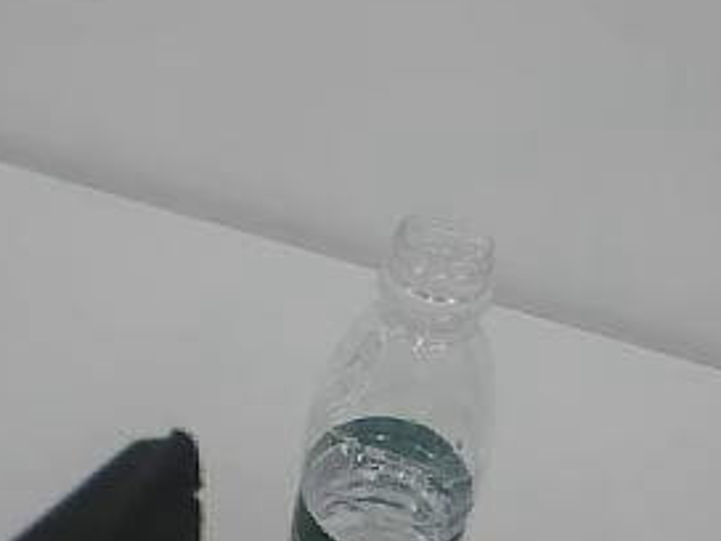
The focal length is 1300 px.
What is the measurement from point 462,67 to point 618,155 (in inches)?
3.37

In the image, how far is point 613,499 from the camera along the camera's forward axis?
0.552 metres

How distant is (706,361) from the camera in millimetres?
659

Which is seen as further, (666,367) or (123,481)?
(666,367)

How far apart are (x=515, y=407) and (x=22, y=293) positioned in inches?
8.84

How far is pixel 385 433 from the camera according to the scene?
391 millimetres

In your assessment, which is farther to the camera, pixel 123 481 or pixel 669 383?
pixel 669 383

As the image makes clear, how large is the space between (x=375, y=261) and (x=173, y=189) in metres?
0.110

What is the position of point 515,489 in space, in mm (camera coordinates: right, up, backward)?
(65, -92, -550)

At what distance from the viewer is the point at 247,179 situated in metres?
0.676

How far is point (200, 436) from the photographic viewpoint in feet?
1.793

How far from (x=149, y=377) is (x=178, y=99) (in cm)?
15.8

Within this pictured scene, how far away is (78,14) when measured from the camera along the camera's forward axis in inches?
25.58

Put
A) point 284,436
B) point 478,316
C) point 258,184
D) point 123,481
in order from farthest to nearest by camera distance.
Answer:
point 258,184 → point 284,436 → point 478,316 → point 123,481

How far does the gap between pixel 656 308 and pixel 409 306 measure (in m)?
0.309

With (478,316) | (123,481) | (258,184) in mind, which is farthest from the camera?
(258,184)

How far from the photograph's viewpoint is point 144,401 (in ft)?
1.831

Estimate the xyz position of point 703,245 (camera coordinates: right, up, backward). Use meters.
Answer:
(0.168, 0.012, -0.624)

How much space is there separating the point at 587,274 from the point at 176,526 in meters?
0.554

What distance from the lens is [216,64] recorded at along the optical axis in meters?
0.645

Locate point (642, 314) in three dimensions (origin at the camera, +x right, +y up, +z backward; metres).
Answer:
(0.144, -0.023, -0.655)

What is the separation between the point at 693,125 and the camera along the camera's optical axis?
59.2cm

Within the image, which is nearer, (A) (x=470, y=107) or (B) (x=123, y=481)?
(B) (x=123, y=481)
